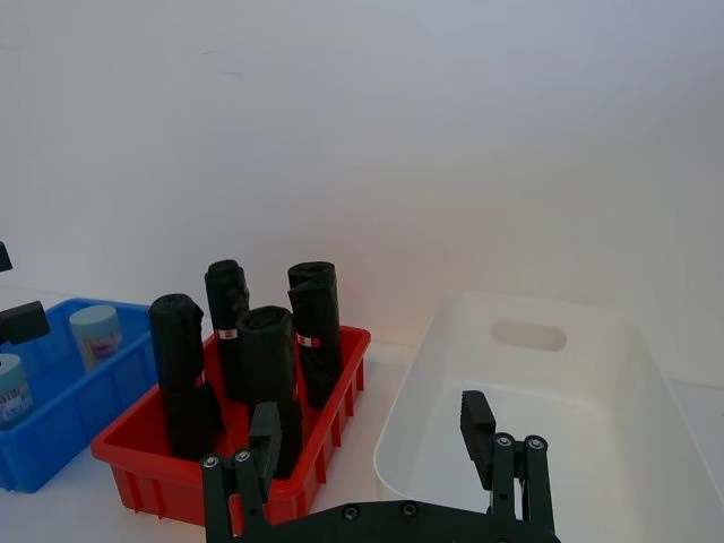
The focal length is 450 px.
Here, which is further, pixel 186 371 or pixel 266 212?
pixel 266 212

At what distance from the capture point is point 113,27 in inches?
21.98

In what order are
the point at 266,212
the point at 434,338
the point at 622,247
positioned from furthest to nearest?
the point at 266,212
the point at 622,247
the point at 434,338

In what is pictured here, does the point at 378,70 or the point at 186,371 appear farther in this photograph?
the point at 378,70

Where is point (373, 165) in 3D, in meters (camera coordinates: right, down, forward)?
(0.016, -0.127, 0.534)

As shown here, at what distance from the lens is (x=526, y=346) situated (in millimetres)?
494

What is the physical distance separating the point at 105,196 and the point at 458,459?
607mm

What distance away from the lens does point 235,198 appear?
603 millimetres

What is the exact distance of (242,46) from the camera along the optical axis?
52.4cm

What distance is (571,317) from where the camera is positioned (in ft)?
1.531

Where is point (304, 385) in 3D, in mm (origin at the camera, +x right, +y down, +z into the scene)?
(-60, 123, 482)

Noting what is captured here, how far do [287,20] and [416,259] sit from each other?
31.6cm

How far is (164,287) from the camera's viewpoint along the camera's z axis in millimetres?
701

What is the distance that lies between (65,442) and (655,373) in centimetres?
52.3

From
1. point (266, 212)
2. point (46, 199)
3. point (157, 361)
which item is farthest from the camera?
point (46, 199)

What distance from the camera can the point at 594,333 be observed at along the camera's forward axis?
18.06 inches

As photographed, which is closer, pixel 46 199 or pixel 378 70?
pixel 378 70

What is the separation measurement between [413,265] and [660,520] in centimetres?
34.8

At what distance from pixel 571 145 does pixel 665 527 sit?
34.9cm

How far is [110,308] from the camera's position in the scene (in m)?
0.539

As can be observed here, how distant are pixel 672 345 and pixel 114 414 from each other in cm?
63.2

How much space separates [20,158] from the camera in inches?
26.68

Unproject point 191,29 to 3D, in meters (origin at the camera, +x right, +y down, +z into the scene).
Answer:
(-0.204, -0.293, 0.533)
